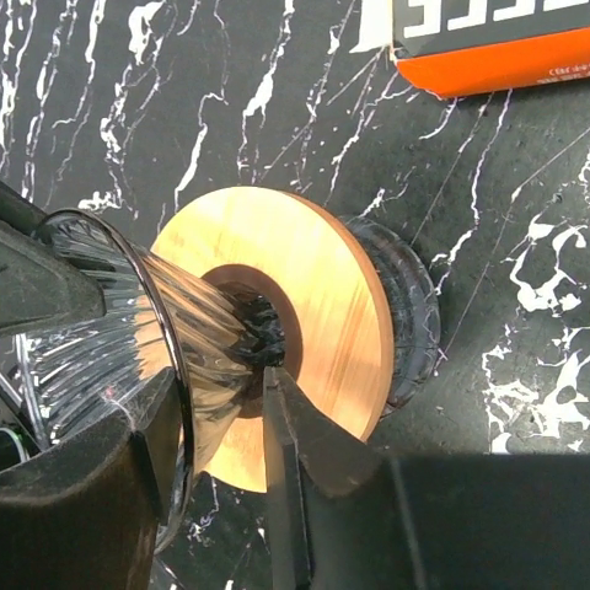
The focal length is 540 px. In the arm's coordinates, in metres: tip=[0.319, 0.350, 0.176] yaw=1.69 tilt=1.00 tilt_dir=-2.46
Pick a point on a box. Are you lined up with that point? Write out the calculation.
Box: pixel (473, 46)
Spot straight below the gripper: (315, 340)
Error right in the picture ≈ 0.035 m
Error up in the picture ≈ 0.109 m
Picture right, in the arm's axes = (cos(yaw), sin(yaw)) = (cos(1.69), sin(1.69)) = (-0.119, 0.993)
Picture up, in the arm's axes = (-sin(yaw), cos(yaw)) = (-0.993, -0.119)
Move = error right * picture right + error up * picture up = 0.035 * (-0.119, 0.993) + 0.109 * (-0.993, -0.119) = (-0.112, 0.022) m
Target = tip + move = (0.319, 0.350) + (-0.112, 0.022) = (0.207, 0.372) m
Length of the move = sqrt((-0.112)^2 + 0.022^2) = 0.114 m
Lined up (within 0.02 m)? 0.114 >= 0.02, so no
